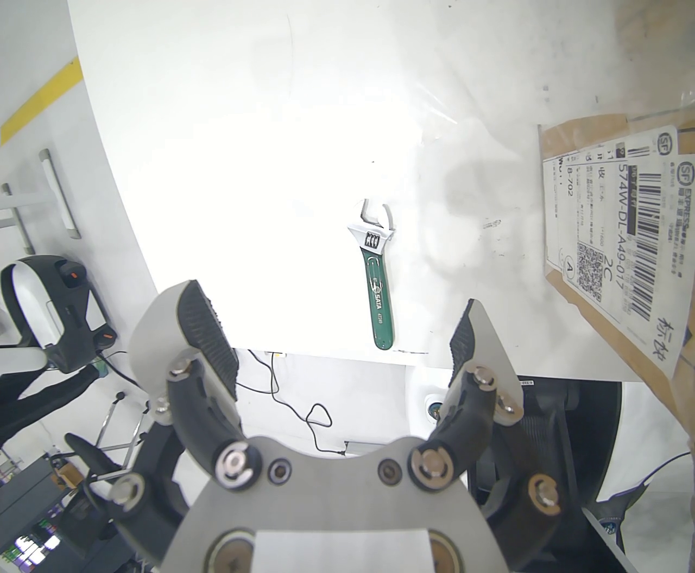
From where this photo was taken, how far away is point (69,412) in inches? Reply in plain English. Answer: 90.6 inches, roughly.
closer to camera: point (536,43) or point (280,124)? Reply in plain English. Answer: Pretty sure it's point (536,43).
How far does the camera sit from point (239,106) in inches? Reply in plain English. Answer: Point (239,106) sits about 9.4 inches away.
Quick one: depth of point (233,102) in inches? Reply in plain English. Answer: That's 9.4 inches.
